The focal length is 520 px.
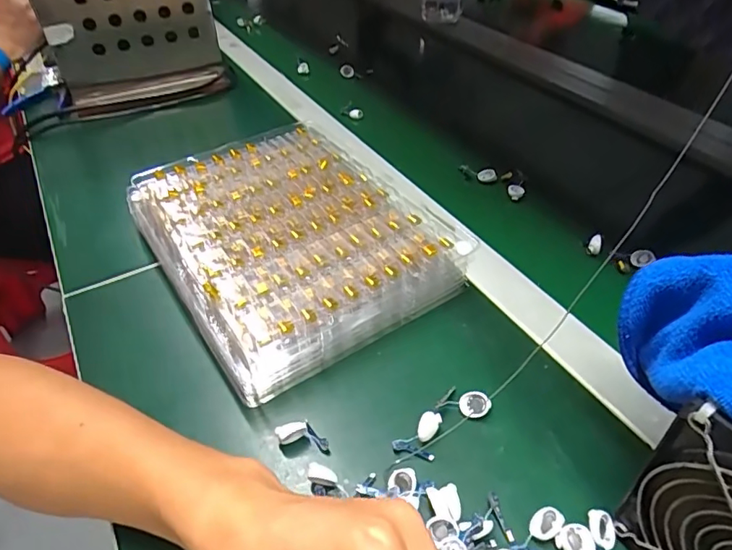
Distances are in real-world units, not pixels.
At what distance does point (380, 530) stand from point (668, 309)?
0.173 m

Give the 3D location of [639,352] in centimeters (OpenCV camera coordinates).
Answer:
(14.5, 4.1, 27.7)

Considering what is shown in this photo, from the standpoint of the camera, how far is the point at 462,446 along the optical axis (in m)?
0.321

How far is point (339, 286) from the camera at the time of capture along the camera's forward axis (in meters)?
0.376

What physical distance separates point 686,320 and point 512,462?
5.26 inches

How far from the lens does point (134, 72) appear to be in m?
0.729

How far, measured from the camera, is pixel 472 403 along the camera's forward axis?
0.338 meters

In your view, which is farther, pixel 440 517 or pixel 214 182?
pixel 214 182

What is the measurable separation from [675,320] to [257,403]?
24.9 centimetres

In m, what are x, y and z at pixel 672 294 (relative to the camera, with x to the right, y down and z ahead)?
(0.146, 0.009, 0.248)

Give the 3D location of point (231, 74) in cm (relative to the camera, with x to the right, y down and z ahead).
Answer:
(-18.8, -28.0, 73.0)

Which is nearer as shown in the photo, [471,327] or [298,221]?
[471,327]

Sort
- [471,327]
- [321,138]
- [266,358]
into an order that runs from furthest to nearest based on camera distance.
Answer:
[321,138]
[471,327]
[266,358]

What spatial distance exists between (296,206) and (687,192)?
0.807m

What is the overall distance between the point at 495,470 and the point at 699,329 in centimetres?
14.3

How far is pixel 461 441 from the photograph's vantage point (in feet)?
1.058

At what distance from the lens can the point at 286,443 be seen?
0.332m

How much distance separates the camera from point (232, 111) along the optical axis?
27.89 inches

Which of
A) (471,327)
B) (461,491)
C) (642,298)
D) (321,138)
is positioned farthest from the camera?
(321,138)

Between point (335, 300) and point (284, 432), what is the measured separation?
0.095 metres

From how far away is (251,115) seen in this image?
2.337ft

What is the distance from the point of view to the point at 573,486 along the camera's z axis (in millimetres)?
316

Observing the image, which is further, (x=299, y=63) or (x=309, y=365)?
(x=299, y=63)
